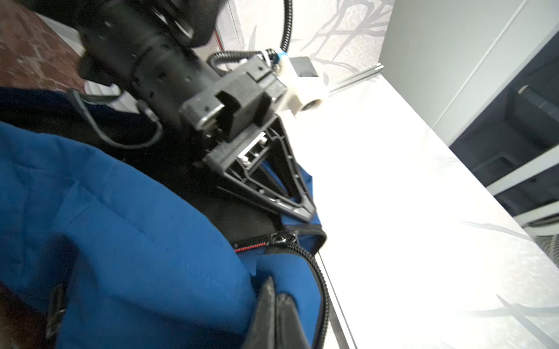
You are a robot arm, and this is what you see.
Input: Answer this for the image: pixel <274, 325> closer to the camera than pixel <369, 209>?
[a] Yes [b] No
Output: a
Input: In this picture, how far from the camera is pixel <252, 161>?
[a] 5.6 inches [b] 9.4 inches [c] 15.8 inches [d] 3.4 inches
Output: a
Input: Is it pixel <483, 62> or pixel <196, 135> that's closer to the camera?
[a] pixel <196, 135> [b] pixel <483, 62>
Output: a
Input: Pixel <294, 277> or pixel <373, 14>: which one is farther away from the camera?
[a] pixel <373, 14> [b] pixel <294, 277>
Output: a
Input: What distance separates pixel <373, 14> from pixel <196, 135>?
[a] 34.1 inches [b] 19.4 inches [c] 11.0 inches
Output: a
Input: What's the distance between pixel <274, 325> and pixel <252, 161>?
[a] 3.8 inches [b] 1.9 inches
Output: a
